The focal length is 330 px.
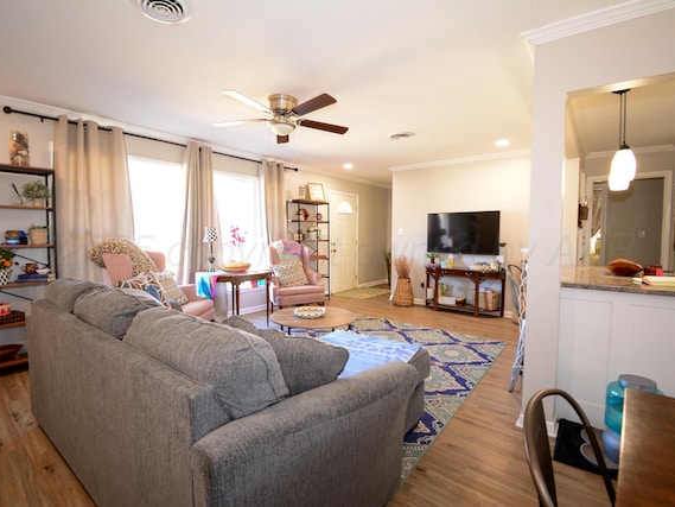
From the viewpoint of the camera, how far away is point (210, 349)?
1045 millimetres

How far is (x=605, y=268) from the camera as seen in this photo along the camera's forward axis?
329 cm

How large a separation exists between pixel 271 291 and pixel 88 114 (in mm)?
3095

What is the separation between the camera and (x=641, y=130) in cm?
401

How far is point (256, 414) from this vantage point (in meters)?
1.00

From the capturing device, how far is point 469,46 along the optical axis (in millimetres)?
2297

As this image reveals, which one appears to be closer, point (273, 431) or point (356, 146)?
point (273, 431)

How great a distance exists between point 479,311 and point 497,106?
324 centimetres

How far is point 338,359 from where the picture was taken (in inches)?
51.9

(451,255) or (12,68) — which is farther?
(451,255)

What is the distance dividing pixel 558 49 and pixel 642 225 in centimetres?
602

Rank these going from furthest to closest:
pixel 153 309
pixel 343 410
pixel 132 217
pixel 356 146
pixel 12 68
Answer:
pixel 356 146 → pixel 132 217 → pixel 12 68 → pixel 153 309 → pixel 343 410

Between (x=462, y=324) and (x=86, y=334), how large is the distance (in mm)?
4478

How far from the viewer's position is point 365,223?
26.2 ft

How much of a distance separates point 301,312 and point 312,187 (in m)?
3.41

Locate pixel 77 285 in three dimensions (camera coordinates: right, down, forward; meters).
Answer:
(-1.54, 0.19, 1.92)

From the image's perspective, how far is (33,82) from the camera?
110 inches

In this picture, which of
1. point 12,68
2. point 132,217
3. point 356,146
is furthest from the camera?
point 356,146

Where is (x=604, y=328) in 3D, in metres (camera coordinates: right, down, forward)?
(1.71, 0.48, 2.15)

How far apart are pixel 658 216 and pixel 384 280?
5.45m

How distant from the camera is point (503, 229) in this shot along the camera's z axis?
5429 millimetres

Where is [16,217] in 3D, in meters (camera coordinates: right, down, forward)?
(-3.24, -0.36, 3.25)

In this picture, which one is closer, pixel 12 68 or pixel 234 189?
pixel 12 68
